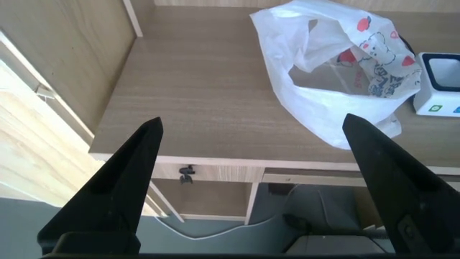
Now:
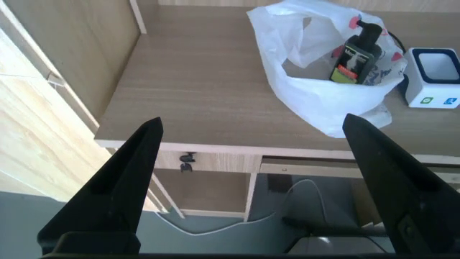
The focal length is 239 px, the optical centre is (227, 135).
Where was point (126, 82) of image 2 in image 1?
[122, 90]
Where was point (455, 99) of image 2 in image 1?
out of view
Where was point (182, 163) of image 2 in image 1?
[181, 175]
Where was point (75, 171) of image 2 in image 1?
[71, 180]
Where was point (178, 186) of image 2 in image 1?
[177, 191]
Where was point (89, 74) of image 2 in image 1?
[82, 83]
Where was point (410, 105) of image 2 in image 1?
[418, 112]
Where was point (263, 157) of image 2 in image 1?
[266, 168]
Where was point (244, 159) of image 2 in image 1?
[246, 170]
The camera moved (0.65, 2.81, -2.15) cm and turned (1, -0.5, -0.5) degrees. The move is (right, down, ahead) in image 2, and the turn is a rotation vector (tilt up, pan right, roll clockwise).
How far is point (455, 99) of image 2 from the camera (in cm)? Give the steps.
Match in image 1: out of view, so can't triangulate
Depth ≈ 44.4 cm
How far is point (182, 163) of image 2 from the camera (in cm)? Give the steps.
Match in image 1: (181, 175)
Lens distortion: small
Corrected for the turn = (181, 175) rotated by (-1, 0.5, 0.5) degrees = (183, 179)
Disparity in y = 179 - 163 = 16 px
Pixels from centre = 179 - 135 = 44 px
Depth = (focal length · move down - pixels from centre · move ahead) / disparity = (239 · 2.81 - 44 · (-2.15)) / 16 = (671.59 - (-94.6)) / 16 = 766.19 / 16 = 47.9 cm
